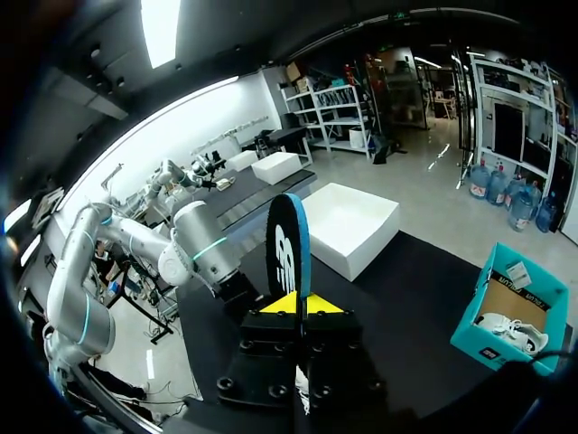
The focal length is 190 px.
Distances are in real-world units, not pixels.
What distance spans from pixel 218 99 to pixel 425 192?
453.5 centimetres

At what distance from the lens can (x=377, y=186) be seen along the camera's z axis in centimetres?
248.4

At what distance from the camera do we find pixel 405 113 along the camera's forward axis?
4.258 metres

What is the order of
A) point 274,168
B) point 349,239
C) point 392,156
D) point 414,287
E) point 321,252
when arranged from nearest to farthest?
point 414,287
point 321,252
point 349,239
point 274,168
point 392,156

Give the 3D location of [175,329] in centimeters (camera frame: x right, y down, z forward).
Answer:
(-136.6, 115.1, 145.9)

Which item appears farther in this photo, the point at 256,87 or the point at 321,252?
the point at 256,87

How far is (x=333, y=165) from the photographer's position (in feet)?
11.214

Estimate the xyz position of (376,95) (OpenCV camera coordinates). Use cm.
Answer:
(127.3, -220.2, 257.7)

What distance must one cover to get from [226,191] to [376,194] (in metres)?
1.821

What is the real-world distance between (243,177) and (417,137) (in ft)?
13.385

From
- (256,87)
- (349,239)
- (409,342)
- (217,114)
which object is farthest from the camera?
(256,87)

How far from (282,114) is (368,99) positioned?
7.985 ft

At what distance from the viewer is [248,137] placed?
4.134 metres

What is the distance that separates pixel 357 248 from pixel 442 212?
1.882 m

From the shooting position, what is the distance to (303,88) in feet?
11.989

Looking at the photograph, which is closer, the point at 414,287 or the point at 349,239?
the point at 414,287

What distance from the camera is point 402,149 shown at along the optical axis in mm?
3234

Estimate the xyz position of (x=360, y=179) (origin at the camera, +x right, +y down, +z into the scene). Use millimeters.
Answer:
(885, -655, 2754)

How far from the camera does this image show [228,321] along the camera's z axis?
608 mm

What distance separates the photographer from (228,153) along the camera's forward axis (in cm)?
381.8

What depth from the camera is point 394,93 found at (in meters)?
4.059

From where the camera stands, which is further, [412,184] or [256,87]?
[256,87]

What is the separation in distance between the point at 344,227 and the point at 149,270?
211.2 cm
